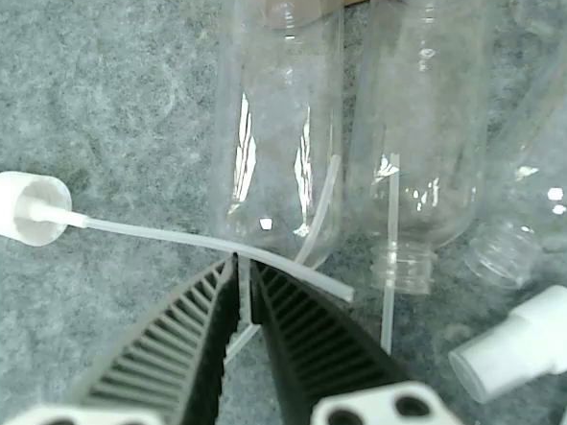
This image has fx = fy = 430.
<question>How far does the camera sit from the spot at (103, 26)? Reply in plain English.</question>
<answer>The z-distance from the camera to the spot at (103, 26) is 19.4cm.</answer>
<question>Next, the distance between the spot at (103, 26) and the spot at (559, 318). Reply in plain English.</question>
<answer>The direct distance between the spot at (103, 26) and the spot at (559, 318) works out to 21.0cm.</answer>
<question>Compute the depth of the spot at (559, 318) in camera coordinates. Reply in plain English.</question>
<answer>In this image, the depth of the spot at (559, 318) is roughly 13.2cm.</answer>
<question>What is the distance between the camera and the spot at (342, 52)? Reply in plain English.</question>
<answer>In this image, the depth of the spot at (342, 52) is roughly 17.7cm.</answer>
